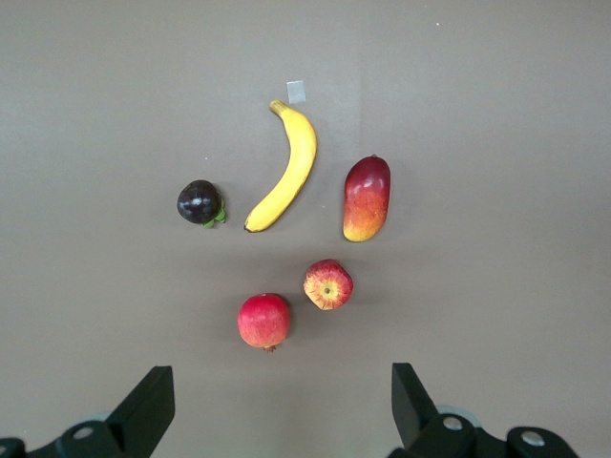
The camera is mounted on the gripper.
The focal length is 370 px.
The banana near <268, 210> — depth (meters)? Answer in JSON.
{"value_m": 0.522}
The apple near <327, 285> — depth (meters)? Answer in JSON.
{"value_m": 0.504}
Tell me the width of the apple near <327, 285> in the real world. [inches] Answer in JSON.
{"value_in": 2.7}
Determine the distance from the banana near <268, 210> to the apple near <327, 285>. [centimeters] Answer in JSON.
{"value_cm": 13.4}
